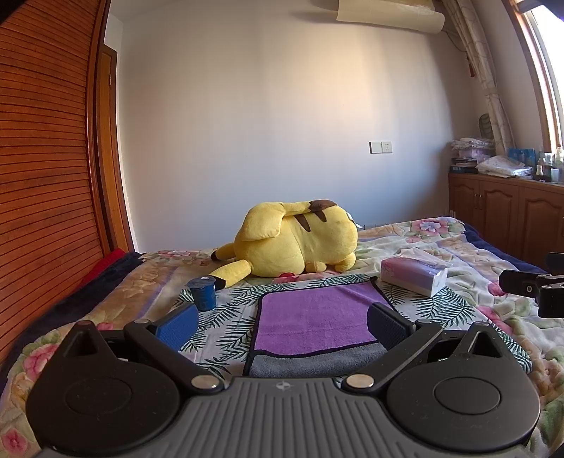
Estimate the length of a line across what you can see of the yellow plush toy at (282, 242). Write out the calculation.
Physical size ≈ 21.6 cm
Edge pixels: (277, 202), (286, 272)
Size in pixels = √((286 - 277)² + (272 - 202)²) = 71 px
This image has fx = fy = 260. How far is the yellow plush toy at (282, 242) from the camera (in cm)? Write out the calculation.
Distance = focal length · physical size / size in pixels = 260 · 21.6 / 71 = 79.1 cm
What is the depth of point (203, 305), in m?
0.578
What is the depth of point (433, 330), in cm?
8.2
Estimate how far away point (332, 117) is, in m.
1.647
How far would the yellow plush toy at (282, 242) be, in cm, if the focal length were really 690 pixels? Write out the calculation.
Distance = focal length · physical size / size in pixels = 690 · 21.6 / 71 = 209.9 cm
